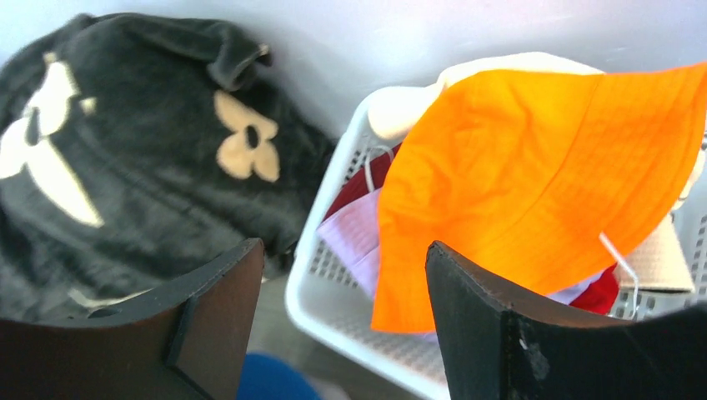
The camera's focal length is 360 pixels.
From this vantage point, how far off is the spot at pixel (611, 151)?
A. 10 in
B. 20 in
A

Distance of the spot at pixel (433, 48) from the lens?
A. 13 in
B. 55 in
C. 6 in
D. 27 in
A

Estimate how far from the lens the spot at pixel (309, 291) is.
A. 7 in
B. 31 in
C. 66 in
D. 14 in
D

